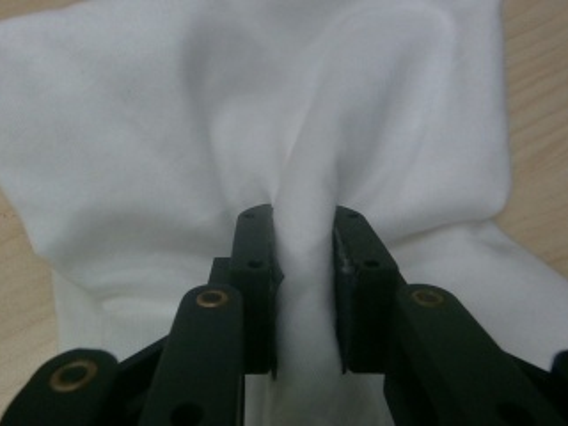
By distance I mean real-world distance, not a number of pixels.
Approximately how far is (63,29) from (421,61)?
0.109m

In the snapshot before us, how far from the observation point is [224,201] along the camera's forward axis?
3.96 inches

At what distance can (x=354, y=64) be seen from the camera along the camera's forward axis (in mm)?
120

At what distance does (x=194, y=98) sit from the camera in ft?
0.355

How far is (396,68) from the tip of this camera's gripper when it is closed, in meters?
0.063

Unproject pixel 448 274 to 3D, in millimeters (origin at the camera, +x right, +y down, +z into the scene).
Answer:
(40, 15, 97)

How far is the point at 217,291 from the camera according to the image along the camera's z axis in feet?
0.243

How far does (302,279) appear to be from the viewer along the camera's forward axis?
0.292ft

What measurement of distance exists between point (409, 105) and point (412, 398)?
0.086 metres

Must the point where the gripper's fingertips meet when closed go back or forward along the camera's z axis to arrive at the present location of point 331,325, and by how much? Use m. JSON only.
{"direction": "back", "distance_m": 0.027}

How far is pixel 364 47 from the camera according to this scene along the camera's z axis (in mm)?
125

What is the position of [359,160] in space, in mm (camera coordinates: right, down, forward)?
(21, -14, 108)

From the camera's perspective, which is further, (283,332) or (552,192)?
(552,192)

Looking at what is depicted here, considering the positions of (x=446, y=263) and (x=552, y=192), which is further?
(x=552, y=192)

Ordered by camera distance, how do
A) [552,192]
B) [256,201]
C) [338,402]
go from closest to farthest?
1. [338,402]
2. [256,201]
3. [552,192]

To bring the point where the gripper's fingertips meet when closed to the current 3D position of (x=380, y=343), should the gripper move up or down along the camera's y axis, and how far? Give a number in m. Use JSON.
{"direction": "down", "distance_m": 0.020}

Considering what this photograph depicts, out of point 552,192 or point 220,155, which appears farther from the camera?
point 552,192

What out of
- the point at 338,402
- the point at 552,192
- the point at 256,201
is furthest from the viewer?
the point at 552,192

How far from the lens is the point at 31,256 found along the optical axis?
0.115 metres

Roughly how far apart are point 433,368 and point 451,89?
3.85 inches

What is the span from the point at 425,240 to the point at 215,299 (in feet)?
0.194

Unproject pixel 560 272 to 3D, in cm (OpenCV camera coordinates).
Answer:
(7.7, 1.7, 11.2)

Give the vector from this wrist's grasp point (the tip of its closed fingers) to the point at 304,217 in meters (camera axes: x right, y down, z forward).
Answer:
(0.002, -0.006, -0.020)

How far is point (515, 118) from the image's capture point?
0.135 m

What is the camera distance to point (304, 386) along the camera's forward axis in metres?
0.082

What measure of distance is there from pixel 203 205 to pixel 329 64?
0.063 meters

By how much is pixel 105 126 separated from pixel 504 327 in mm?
108
